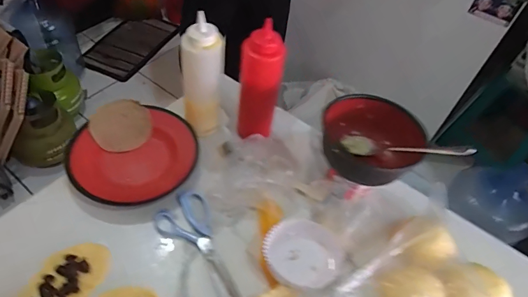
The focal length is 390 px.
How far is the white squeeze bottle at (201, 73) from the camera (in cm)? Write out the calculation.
Endpoints: (201, 10), (201, 136)
Real size: about 20.6 cm
Size in pixels = 136 - 10 = 126 px
Depth = focal length * real size / size in pixels = 390 * 20.6 / 126 = 63.8 cm
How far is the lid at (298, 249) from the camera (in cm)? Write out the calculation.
Endpoints: (262, 252), (344, 252)
Real size: about 11.4 cm
Size in pixels = 344 - 262 = 82 px
Depth = focal length * real size / size in pixels = 390 * 11.4 / 82 = 54.2 cm
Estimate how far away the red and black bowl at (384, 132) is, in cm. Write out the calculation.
Endpoints: (322, 140), (428, 140)
Real size: about 15.6 cm
Size in pixels = 428 - 322 = 106 px
Depth = focal length * real size / size in pixels = 390 * 15.6 / 106 = 57.4 cm
